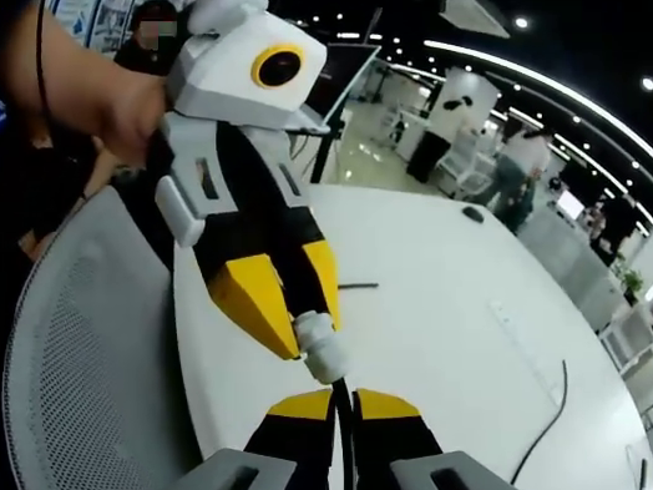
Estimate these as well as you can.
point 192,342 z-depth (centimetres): 27.2
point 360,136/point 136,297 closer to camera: point 136,297
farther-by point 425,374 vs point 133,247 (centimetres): 5.9
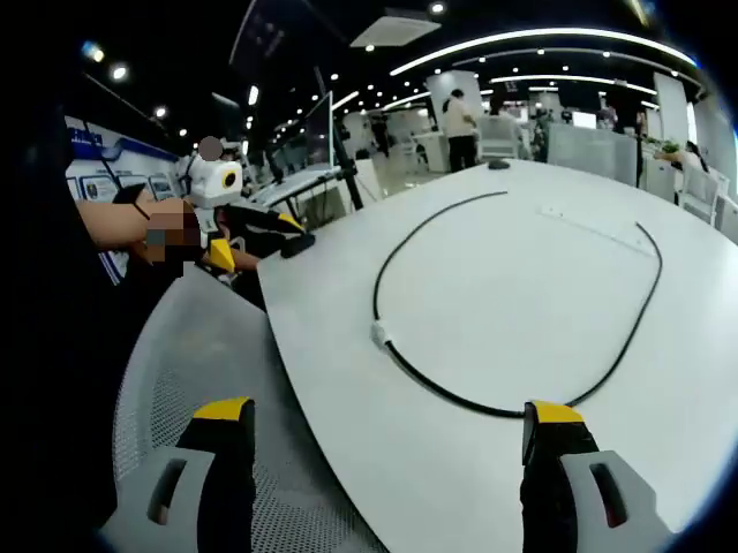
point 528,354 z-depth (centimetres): 21.4
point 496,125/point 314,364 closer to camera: point 314,364
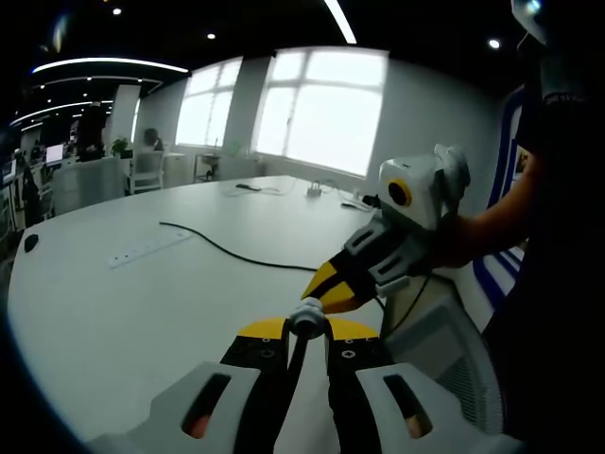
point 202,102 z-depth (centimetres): 327.6
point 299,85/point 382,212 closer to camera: point 382,212
